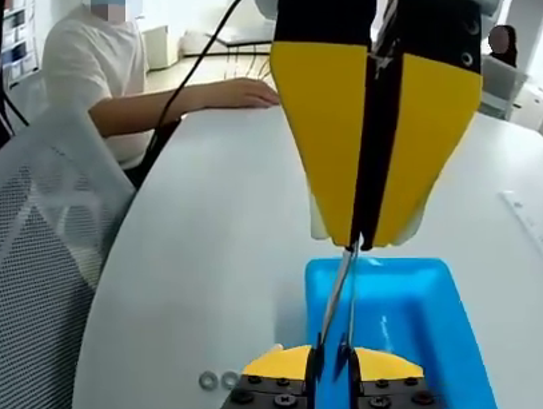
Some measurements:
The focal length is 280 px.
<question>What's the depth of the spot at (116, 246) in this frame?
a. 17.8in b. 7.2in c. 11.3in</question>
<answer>c</answer>
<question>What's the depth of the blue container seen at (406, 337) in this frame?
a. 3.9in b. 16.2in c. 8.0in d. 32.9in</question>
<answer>c</answer>
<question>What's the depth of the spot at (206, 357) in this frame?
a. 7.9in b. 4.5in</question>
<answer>a</answer>
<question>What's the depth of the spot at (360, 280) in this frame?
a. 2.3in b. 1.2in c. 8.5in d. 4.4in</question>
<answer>c</answer>
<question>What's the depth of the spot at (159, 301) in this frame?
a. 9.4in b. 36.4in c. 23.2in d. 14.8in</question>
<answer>a</answer>
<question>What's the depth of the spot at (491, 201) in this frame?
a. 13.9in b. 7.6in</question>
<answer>a</answer>
